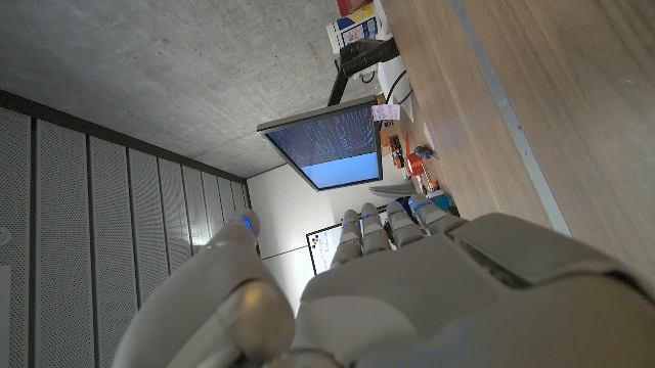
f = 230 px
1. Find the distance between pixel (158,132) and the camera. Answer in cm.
Approximately 157.4 cm.
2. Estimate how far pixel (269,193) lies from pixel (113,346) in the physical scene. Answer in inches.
Somewhere around 67.0 in.
